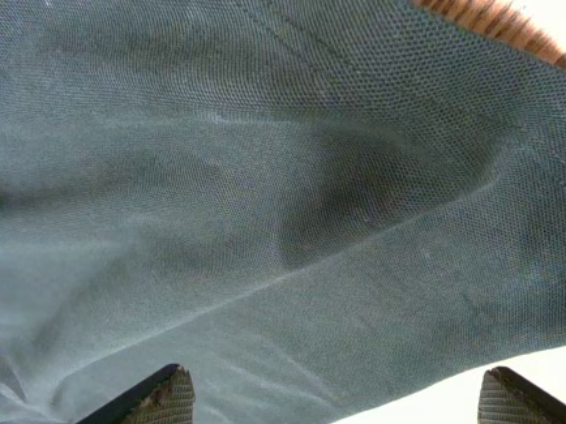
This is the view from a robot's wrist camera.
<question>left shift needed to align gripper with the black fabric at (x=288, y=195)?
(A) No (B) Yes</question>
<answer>(B) Yes</answer>
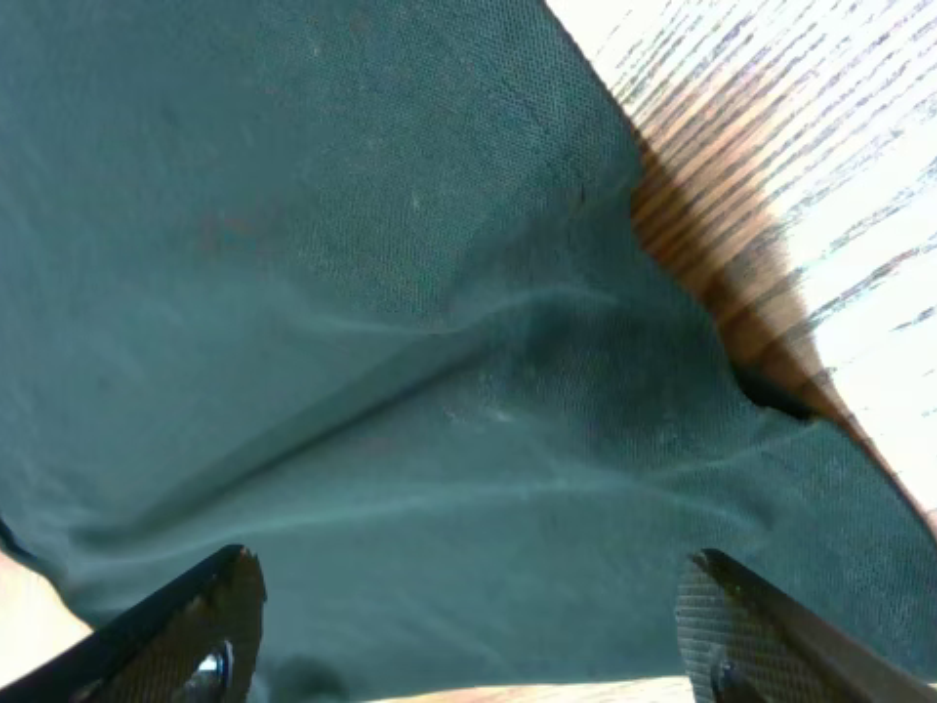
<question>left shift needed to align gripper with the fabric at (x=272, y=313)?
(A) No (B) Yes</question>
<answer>(B) Yes</answer>
